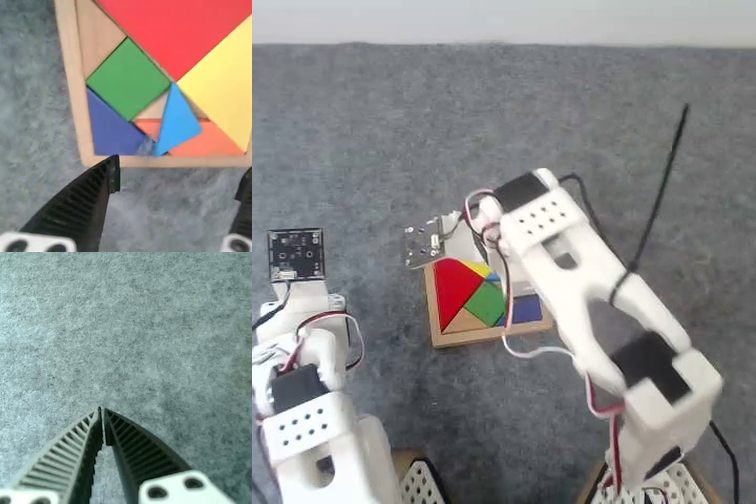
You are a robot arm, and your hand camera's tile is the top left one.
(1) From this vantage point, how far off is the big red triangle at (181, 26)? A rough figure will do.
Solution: The depth is 12 cm.
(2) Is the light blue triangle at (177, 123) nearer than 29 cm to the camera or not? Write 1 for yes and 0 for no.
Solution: 1
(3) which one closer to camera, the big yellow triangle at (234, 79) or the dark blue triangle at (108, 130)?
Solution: The big yellow triangle is closer to the camera.
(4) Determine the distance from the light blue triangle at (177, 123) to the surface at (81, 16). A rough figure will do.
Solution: That's roughly 8 cm.
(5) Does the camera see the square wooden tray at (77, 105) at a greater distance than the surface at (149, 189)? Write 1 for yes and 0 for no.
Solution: 0
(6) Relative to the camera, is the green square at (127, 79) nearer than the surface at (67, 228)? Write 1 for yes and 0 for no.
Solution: 0
